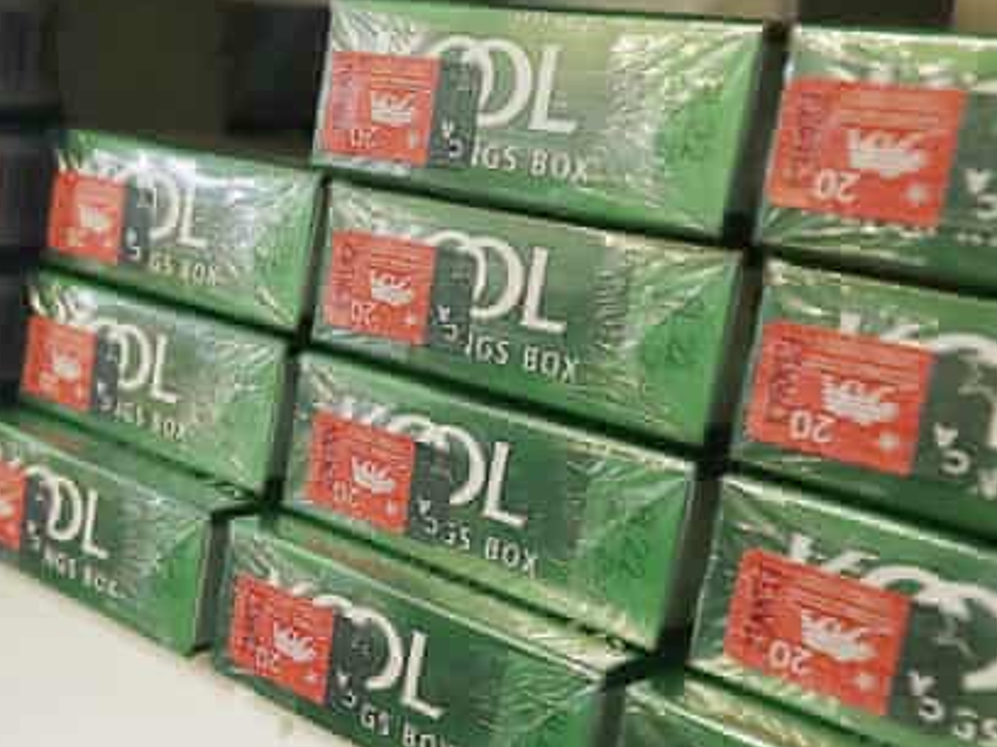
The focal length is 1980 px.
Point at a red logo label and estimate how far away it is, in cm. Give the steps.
Position in the image: (866, 150)
Opposite edges: (770, 152), (956, 147)
Span in the image = sqrt((956 - 770)^2 + (152 - 147)^2) = 186 px
Actual span ≈ 1.8 cm
Distance = focal length * actual span / span in the image = 1980 * 1.8 / 186 = 19.2 cm
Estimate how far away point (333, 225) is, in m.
0.246
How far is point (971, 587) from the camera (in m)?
0.194
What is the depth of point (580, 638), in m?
0.225
